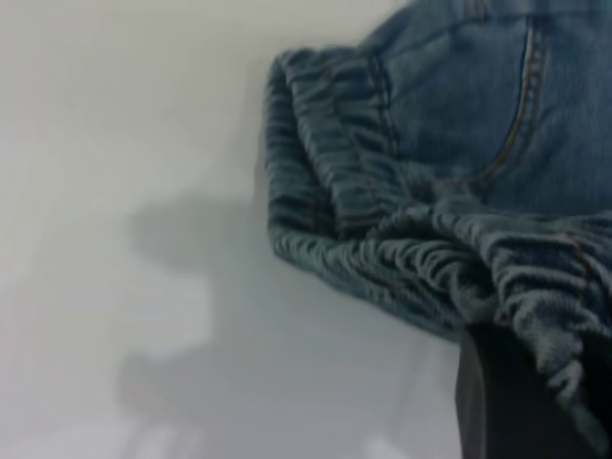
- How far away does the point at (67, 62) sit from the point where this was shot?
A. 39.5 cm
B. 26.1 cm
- B
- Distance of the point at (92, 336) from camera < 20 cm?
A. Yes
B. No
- B
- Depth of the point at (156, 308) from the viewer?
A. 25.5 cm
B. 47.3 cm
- A
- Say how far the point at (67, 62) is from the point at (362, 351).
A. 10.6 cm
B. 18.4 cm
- B
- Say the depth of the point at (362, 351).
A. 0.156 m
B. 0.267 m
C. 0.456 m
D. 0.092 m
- B
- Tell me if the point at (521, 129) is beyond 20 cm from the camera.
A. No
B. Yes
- B
